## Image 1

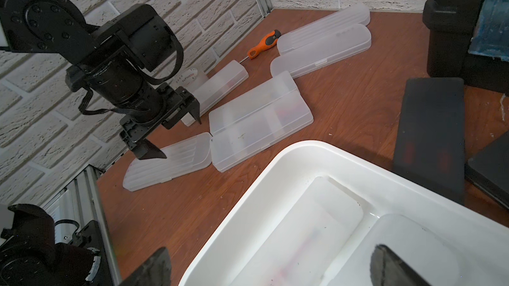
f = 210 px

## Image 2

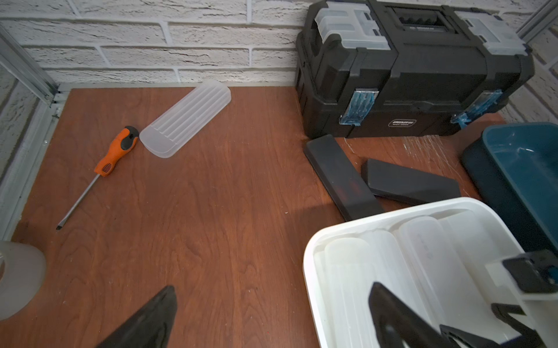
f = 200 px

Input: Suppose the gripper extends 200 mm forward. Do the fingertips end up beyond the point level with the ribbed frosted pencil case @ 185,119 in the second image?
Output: no
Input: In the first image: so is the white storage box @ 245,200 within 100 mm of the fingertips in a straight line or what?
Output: no
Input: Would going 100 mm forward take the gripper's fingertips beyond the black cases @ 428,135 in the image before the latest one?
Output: no
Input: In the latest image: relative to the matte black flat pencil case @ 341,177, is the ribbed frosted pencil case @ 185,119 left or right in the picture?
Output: left
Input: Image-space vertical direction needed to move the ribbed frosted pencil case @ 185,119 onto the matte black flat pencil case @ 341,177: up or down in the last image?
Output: down
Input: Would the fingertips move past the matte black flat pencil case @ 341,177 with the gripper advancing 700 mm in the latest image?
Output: yes
